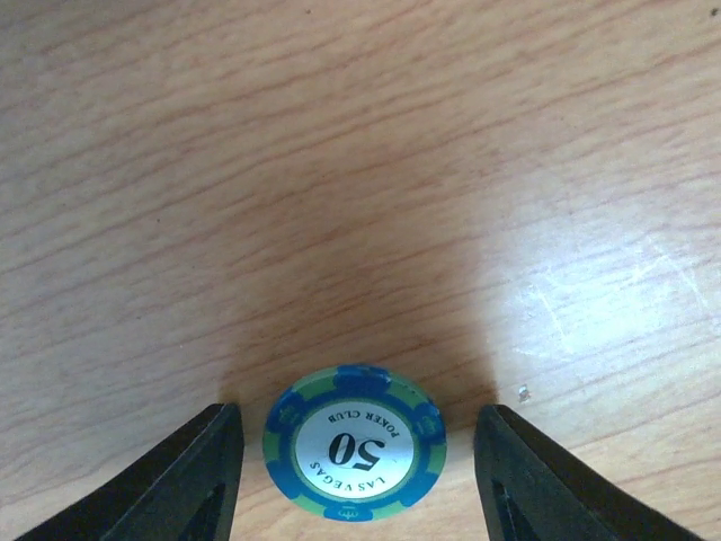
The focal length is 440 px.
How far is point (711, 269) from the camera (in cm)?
8.5
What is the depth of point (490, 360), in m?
0.092
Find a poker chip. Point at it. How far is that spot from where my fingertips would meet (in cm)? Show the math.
Where the fingertips would meet: pixel (359, 431), depth ~ 9.5 cm
Poker chip: pixel (354, 438), depth ~ 9.5 cm
Forward = object depth - fingertip depth = 9.5 - 9.5 = 0.0 cm
Right of the fingertips ~ -0.1 cm
Down from the fingertips ~ 0.1 cm
Distance = sqrt(forward**2 + right**2 + down**2) = sqrt(0.0**2 + (-0.1)**2 + 0.1**2) = 0.1 cm
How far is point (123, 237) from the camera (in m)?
0.083
